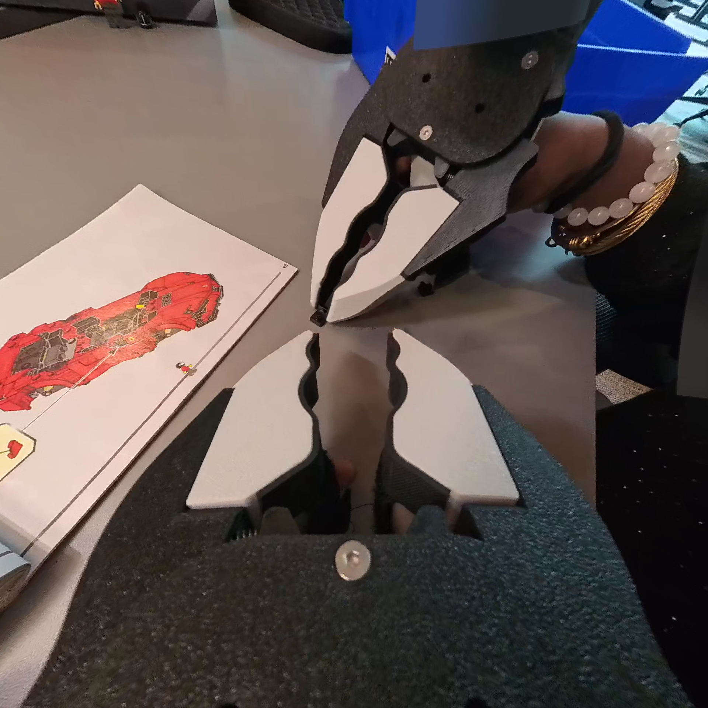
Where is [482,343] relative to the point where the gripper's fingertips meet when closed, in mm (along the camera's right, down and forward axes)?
(86, 1, 53)

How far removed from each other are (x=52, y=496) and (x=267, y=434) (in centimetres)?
11.7

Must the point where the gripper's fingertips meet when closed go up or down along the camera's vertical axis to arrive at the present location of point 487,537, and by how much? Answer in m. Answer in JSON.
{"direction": "down", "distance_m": 0.043}

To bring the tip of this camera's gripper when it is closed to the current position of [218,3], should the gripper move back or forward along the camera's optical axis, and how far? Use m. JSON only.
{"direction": "forward", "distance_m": 0.236}

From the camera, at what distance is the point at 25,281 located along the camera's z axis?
0.165 metres

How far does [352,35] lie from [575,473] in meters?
0.501

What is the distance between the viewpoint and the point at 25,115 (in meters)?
0.226

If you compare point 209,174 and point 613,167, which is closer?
point 613,167

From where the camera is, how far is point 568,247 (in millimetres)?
209

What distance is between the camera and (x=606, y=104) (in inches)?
9.23

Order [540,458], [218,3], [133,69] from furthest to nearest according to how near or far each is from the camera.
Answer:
[218,3]
[133,69]
[540,458]

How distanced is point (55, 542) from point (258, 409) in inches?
4.34

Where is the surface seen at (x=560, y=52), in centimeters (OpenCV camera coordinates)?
(7.7, -11.3, 11.1)

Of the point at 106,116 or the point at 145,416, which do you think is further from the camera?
the point at 106,116

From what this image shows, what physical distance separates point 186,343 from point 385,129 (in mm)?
151

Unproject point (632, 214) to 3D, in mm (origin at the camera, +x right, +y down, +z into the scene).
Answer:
(167, -83, 178)

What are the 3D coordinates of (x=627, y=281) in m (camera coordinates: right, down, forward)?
(0.197, -0.052, 0.214)

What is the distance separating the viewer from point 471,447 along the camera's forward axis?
7.3cm

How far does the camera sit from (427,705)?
36 mm

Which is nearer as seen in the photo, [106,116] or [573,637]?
[573,637]

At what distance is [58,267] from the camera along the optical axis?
172 millimetres

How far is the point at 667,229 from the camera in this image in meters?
0.185

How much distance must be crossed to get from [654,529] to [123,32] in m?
0.601

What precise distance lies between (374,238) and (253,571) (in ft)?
0.615

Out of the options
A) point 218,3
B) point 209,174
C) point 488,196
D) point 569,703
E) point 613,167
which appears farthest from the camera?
point 218,3

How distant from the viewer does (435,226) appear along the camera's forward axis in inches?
5.43

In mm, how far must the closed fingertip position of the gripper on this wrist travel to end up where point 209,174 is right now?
191
